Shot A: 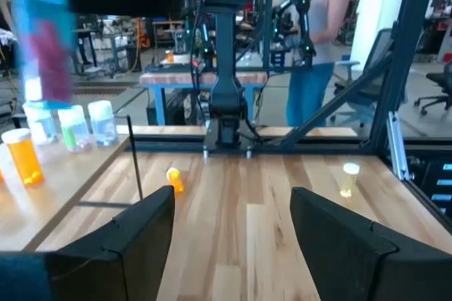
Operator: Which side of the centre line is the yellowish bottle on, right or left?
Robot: left
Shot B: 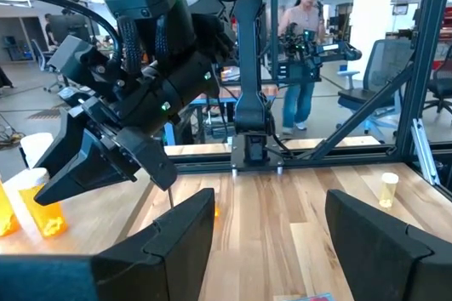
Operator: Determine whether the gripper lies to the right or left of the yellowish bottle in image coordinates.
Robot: right
